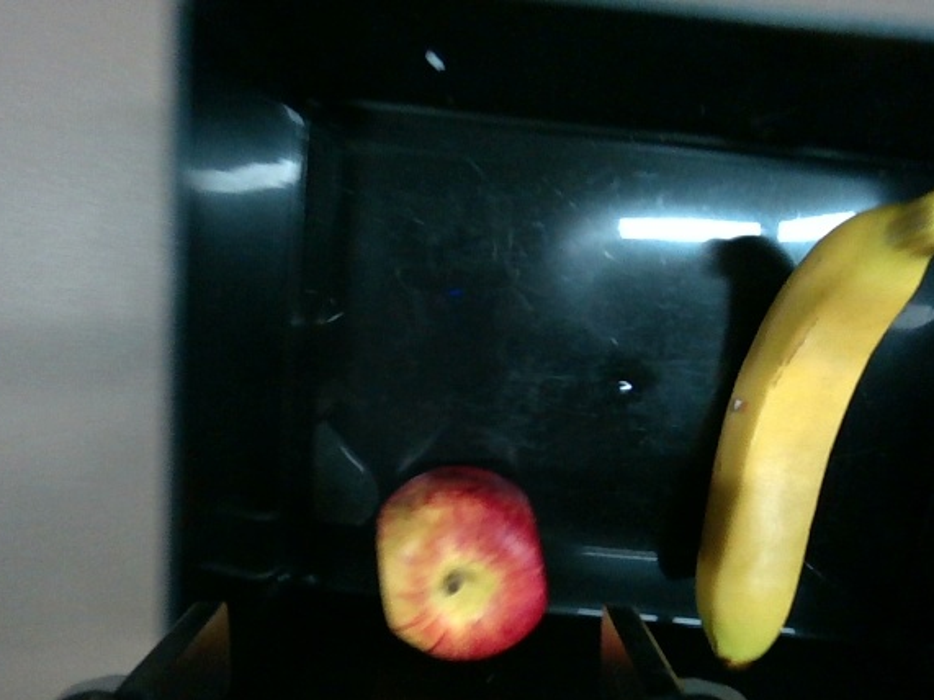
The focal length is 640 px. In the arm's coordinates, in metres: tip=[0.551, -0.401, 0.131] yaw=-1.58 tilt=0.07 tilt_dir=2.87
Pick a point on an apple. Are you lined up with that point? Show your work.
Apple: at (460, 561)
Spot straight below the gripper: (429, 548)
Error right in the image ≈ 0.011 m
Error up in the image ≈ -0.005 m
Image right, in the arm's axes = (cos(yaw), sin(yaw)) = (cos(-1.58), sin(-1.58)) = (-0.009, -1.000)
Image up, in the arm's axes = (-sin(yaw), cos(yaw)) = (1.000, -0.009)
Move = error right × image right + error up × image up = 0.011 × (-0.009, -1.000) + (-0.005) × (1.000, -0.009) = (-0.005, -0.011) m
New position = tip + move = (0.551, -0.401) + (-0.005, -0.011) = (0.546, -0.412) m
Length of the move = √((-0.005)² + (-0.011)²) = 0.012 m
Lined up (within 0.02 m)? 0.012 < 0.02, so yes
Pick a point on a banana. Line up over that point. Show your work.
Banana: at (794, 444)
Spot straight below the gripper: (429, 548)
Error right in the image ≈ 0.143 m
Error up in the image ≈ 0.028 m
Image right, in the arm's axes = (cos(yaw), sin(yaw)) = (cos(-1.58), sin(-1.58)) = (-0.009, -1.000)
Image up, in the arm's axes = (-sin(yaw), cos(yaw)) = (1.000, -0.009)
Move = error right × image right + error up × image up = 0.143 × (-0.009, -1.000) + 0.028 × (1.000, -0.009) = (0.027, -0.143) m
New position = tip + move = (0.551, -0.401) + (0.027, -0.143) = (0.578, -0.544) m
Length of the move = √(0.027² + (-0.143)²) = 0.146 m
Lined up already (within 0.02 m)? 0.146 ≥ 0.02, so no
